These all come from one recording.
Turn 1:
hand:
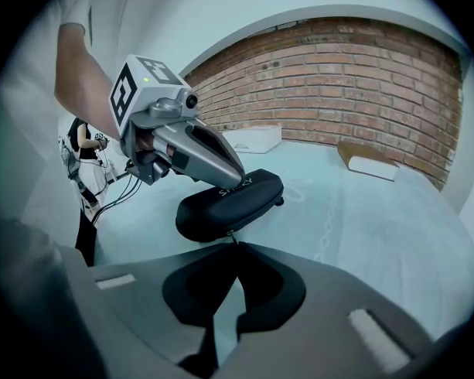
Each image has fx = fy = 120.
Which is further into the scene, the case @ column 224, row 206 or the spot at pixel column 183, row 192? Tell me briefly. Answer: The spot at pixel column 183, row 192 is further.
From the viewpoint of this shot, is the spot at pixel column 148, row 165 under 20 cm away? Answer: Yep.
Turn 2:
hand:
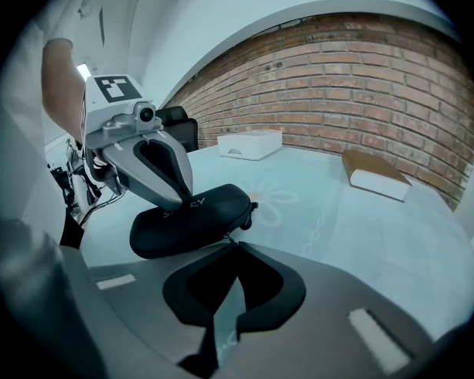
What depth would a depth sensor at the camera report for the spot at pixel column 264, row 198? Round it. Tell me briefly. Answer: Roughly 22 cm.
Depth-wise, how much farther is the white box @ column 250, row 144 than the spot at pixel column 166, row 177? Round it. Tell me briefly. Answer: Looks like 28 cm.
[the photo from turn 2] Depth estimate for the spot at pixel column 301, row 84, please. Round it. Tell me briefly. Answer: The camera is 40 cm from the spot at pixel column 301, row 84.
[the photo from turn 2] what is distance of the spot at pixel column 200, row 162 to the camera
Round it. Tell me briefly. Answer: Its depth is about 47 cm.
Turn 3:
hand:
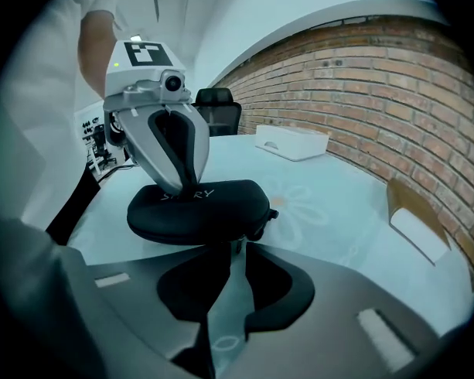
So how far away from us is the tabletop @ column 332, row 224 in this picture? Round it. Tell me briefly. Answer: Roughly 14 cm.
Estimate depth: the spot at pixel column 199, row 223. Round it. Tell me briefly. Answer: Roughly 9 cm from the viewpoint.
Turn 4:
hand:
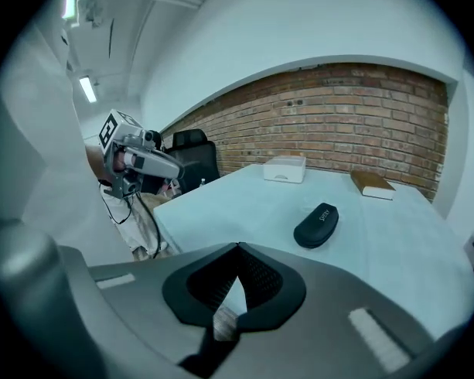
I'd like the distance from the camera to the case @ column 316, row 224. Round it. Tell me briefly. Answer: It's roughly 22 cm from the lens.
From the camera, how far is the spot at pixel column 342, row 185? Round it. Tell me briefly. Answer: I'd say 44 cm.
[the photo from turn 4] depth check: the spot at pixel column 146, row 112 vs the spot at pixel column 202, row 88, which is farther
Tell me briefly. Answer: The spot at pixel column 146, row 112 is further.
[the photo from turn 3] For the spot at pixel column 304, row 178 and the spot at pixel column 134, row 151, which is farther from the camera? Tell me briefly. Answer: The farther one is the spot at pixel column 304, row 178.
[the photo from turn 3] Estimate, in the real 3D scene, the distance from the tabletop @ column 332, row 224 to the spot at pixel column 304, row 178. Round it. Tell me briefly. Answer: That's roughly 13 cm.
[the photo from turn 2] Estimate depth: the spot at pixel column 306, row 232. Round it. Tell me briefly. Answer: About 14 cm from the camera.
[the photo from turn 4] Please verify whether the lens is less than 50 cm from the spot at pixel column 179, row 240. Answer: Yep.
